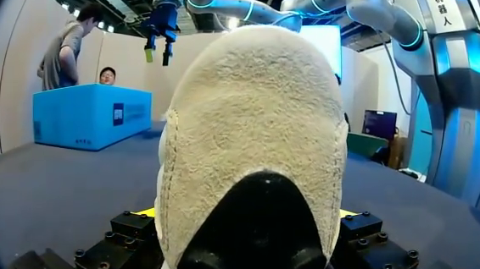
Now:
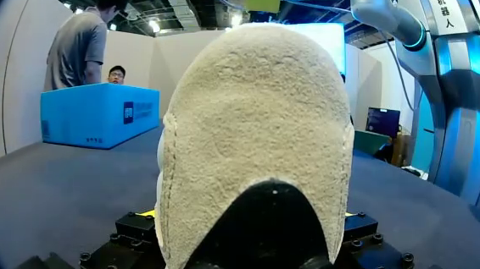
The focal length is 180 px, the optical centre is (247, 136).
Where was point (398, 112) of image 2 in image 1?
[394, 115]
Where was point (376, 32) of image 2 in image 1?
[373, 34]
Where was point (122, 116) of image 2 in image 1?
[112, 117]
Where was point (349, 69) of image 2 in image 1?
[345, 72]
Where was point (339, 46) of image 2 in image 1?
[335, 49]
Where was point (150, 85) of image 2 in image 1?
[144, 86]
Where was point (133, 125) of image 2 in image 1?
[123, 127]
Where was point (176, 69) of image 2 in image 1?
[172, 72]
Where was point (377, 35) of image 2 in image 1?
[374, 38]
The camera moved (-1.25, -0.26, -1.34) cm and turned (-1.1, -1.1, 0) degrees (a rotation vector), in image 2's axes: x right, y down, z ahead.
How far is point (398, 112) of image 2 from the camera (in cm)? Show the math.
Same point in image 1: (394, 115)
Lens distortion: too large to triangulate
Estimated depth ≈ 166.7 cm
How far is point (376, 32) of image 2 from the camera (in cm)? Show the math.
Same point in image 1: (373, 34)
Lens distortion: too large to triangulate
Estimated depth ≈ 248.6 cm
